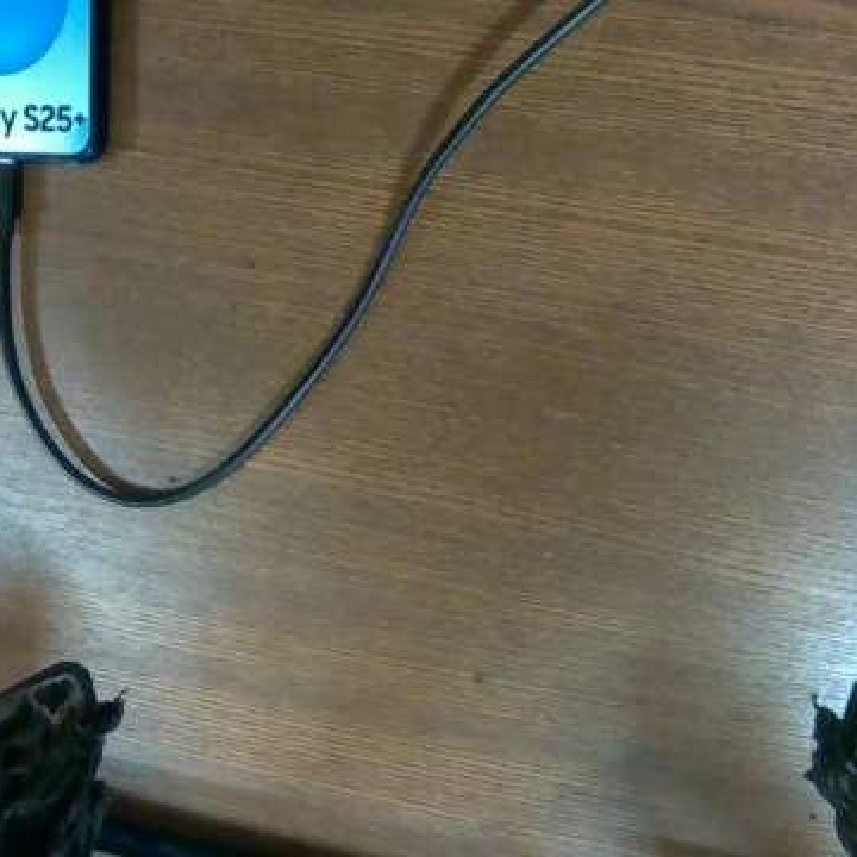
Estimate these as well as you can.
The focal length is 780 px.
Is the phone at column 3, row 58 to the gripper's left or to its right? left
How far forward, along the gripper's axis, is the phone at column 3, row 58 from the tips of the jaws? approximately 222 mm
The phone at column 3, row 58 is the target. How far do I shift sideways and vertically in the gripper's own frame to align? left by 166 mm, up by 77 mm
